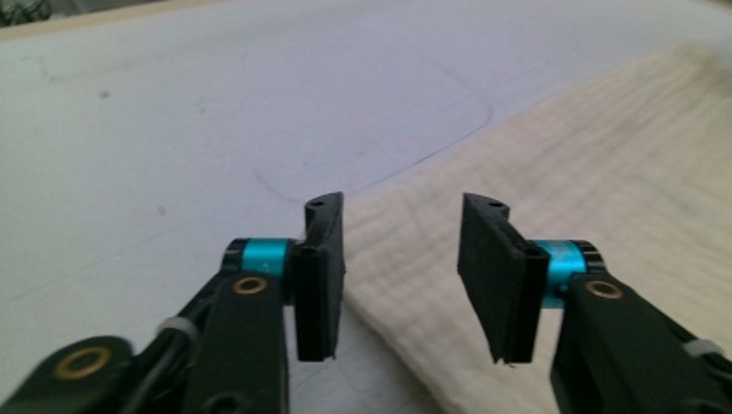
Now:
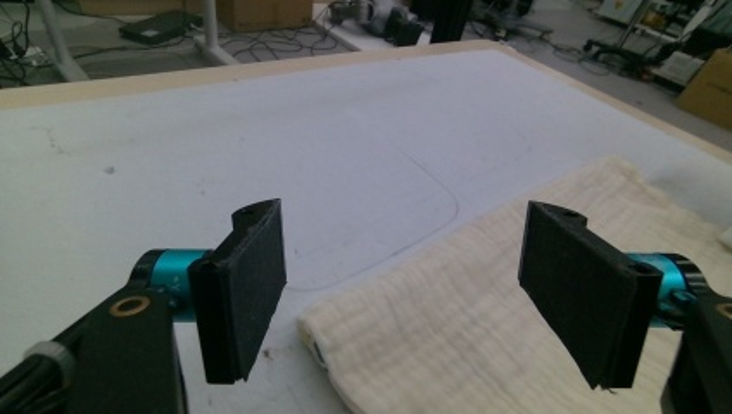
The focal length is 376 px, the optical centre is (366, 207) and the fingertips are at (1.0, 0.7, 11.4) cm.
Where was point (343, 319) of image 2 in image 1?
[355, 225]
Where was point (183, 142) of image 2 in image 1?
[181, 62]
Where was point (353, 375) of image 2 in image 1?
[368, 286]
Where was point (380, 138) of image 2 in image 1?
[399, 46]
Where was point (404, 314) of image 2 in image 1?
[428, 221]
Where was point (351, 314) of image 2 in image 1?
[365, 220]
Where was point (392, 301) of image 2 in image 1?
[413, 206]
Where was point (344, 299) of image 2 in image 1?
[357, 205]
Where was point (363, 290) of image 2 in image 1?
[380, 195]
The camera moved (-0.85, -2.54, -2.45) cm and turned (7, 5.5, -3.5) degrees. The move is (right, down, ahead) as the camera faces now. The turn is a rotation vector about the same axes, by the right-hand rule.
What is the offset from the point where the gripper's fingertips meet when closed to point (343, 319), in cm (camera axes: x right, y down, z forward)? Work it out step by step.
Same point in image 1: (355, 225)
Lens distortion: small
With the camera's turn undone = (355, 225) rotated by (-7, -5.5, 3.5) degrees = (316, 270)
Shift in y = 270 - 319 = -49 px
Pixels from centre = 270 - 207 = 63 px
Depth = (focal length · move down - pixels from centre · move ahead) / shift = (376 · (-2.54) - 63 · (-2.45)) / (-49) = (-955.04 - (-154.35)) / (-49) = -800.69 / (-49) = 16.3 cm
Right of the camera = (x - centre x) · depth / focal length = (343 - 366) · 16.3 / 376 = -1.0 cm
Down from the camera = (y - centre y) · depth / focal length = (319 - 207) · 16.3 / 376 = 4.9 cm
Offset = (right, down, depth) - fingertips = (-1.0, 4.9, 16.3) - (1.0, 0.7, 11.4) = (-2.0, 4.2, 4.9) cm
Between the fingers? no
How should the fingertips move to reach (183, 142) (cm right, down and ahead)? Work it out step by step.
Same point in image 1: (181, 62)
Lens distortion: small
With the camera's turn undone = (181, 62) rotated by (-7, -5.5, 3.5) degrees = (151, 95)
Shift in y = 95 - 142 = -47 px
Pixels from centre = 95 - 207 = -112 px
Depth = (focal length · move down - pixels from centre · move ahead) / shift = (376 · (-2.54) - (-112) · (-2.45)) / (-47) = (-955.04 - 274.4) / (-47) = -1229.44 / (-47) = 26.2 cm
Right of the camera = (x - centre x) · depth / focal length = (183 - 366) · 26.2 / 376 = -12.8 cm
Down from the camera = (y - centre y) · depth / focal length = (142 - 207) · 26.2 / 376 = -4.5 cm
Offset = (right, down, depth) - fingertips = (-12.8, -4.5, 26.2) - (1.0, 0.7, 11.4) = (-13.8, -5.2, 14.8) cm
Between the fingers? no
